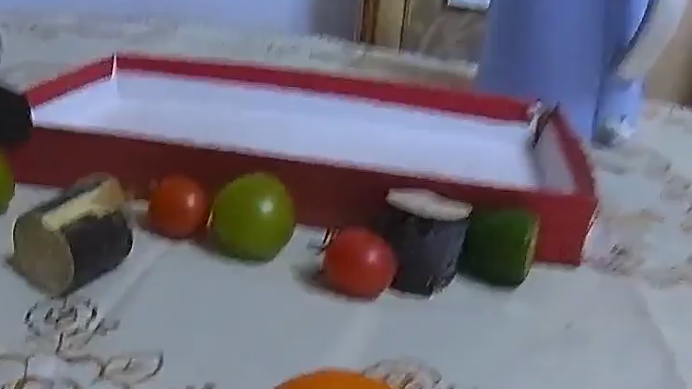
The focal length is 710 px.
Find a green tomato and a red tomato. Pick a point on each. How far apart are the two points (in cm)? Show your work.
Green tomato: pixel (254, 209), depth ≈ 28.5 cm
Red tomato: pixel (359, 263), depth ≈ 26.5 cm
Offset across the image ≈ 4.6 cm
Depth offset = 28.5 − 26.5 = 2.0 cm
Distance = √(offset across the image² + depth offset²) = √(4.6² + 2.0²) = 5.0 cm
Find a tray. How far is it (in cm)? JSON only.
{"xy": [343, 140], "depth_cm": 45.4}
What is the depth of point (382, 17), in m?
1.063
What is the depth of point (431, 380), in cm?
22.4
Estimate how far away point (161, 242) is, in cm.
30.1
